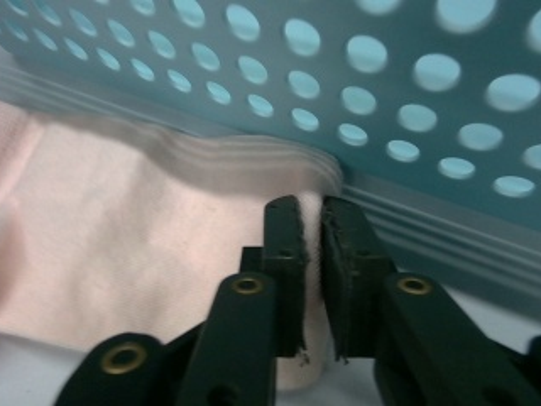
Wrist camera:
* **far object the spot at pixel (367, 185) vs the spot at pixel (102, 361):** the spot at pixel (367, 185)
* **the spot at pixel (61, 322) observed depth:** 9.4 centimeters
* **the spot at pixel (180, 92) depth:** 12.8 centimeters
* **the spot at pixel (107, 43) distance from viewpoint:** 11.9 centimeters
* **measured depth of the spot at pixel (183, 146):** 12.2 centimeters
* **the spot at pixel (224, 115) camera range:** 12.1 centimeters
